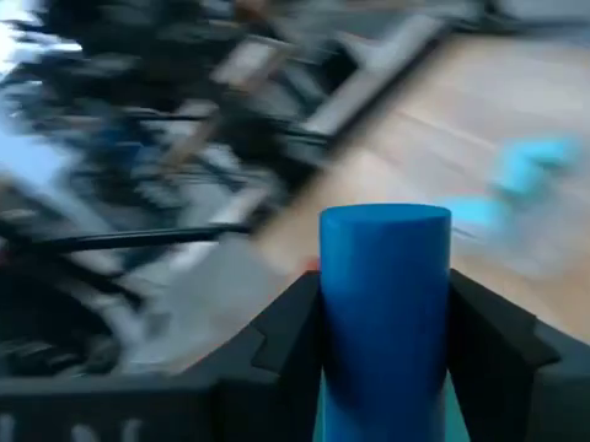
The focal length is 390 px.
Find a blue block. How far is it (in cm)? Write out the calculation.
Location: (384, 240)
Edges: (327, 322), (446, 322)
Apparent span = 446 - 327 = 119 px
True span ≈ 2.6 cm
Distance from the camera = focal length × true span / apparent span = 390 × 2.6 / 119 = 8.5 cm
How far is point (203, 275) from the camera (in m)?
0.56
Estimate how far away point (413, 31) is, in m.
0.71
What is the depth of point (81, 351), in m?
0.72
